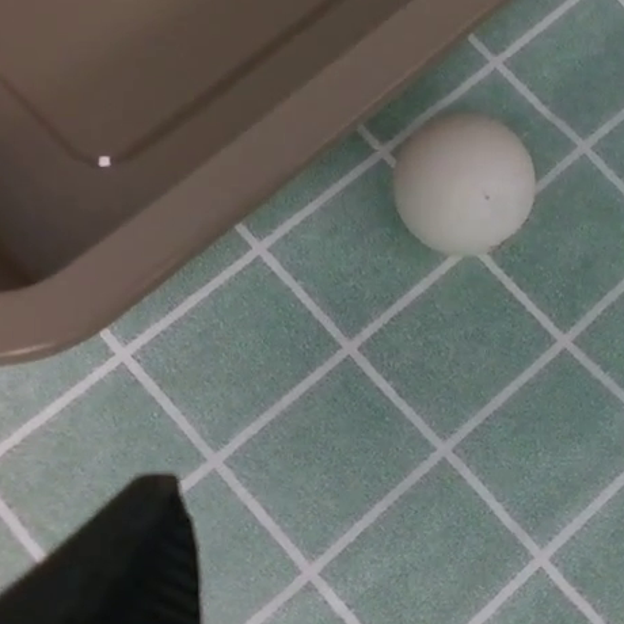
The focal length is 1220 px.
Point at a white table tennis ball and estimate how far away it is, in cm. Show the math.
Position in the image: (463, 162)
Edge pixels: (394, 183), (535, 183)
Size in the image = 535 - 394 = 141 px
Real size ≈ 3.8 cm
Distance from the camera = focal length × real size / size in the image = 1220 × 3.8 / 141 = 32.9 cm
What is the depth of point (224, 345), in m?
0.338
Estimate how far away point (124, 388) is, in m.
0.330
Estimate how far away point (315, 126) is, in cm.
26.7
